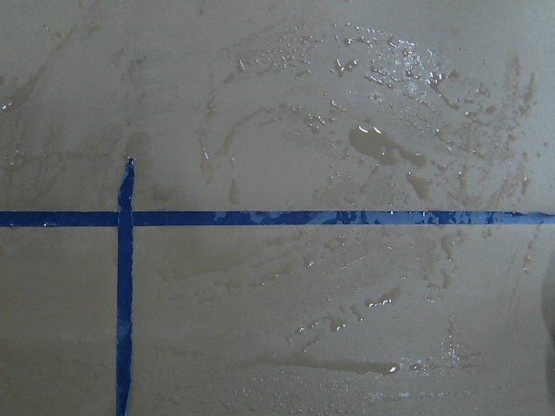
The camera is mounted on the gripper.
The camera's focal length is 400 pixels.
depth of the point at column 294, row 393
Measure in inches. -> 11.2in
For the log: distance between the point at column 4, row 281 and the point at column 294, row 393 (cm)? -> 20.7cm
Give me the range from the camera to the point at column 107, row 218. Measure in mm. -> 271mm
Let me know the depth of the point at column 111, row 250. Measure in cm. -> 27.0cm
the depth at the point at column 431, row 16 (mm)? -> 316mm
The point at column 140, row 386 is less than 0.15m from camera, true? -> no
